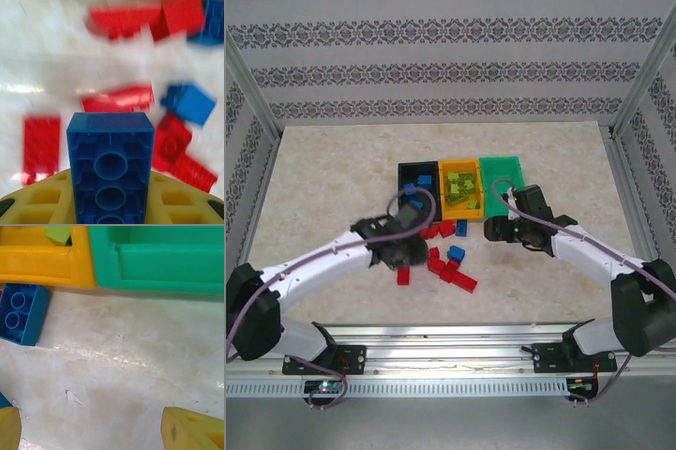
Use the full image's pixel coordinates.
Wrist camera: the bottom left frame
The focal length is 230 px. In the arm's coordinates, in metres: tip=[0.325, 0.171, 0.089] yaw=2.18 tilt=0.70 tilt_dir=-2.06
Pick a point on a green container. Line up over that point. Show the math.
Green container: at (184, 268)
Where the gripper would land: (129, 396)
Error right in the image ≈ 0.040 m
Error up in the image ≈ 0.073 m
Image right, in the arm's axes = (cos(yaw), sin(yaw)) = (cos(2.18), sin(2.18)) = (-0.572, 0.820)
Image up, in the arm's axes = (-sin(yaw), cos(yaw)) = (-0.820, -0.572)
Move = error right × image right + error up × image up = 0.040 × (-0.572, 0.820) + 0.073 × (-0.820, -0.572) = (-0.083, -0.009) m
Goal = tip + move = (0.325, 0.171) + (-0.083, -0.009) = (0.242, 0.162) m
Length of the move = √((-0.083)² + (-0.009)²) = 0.083 m
Lined up already (within 0.02 m)? 0.083 ≥ 0.02, so no
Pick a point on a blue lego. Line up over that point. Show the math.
Blue lego: at (20, 313)
Where the gripper would land: (129, 396)
Error right in the image ≈ -0.081 m
Error up in the image ≈ 0.062 m
Image right, in the arm's axes = (cos(yaw), sin(yaw)) = (cos(2.18), sin(2.18)) = (-0.572, 0.820)
Image up, in the arm's axes = (-sin(yaw), cos(yaw)) = (-0.820, -0.572)
Move = error right × image right + error up × image up = -0.081 × (-0.572, 0.820) + 0.062 × (-0.820, -0.572) = (-0.005, -0.102) m
Goal = tip + move = (0.325, 0.171) + (-0.005, -0.102) = (0.320, 0.069) m
Length of the move = √((-0.005)² + (-0.102)²) = 0.102 m
Lined up already (within 0.02 m)? 0.102 ≥ 0.02, so no
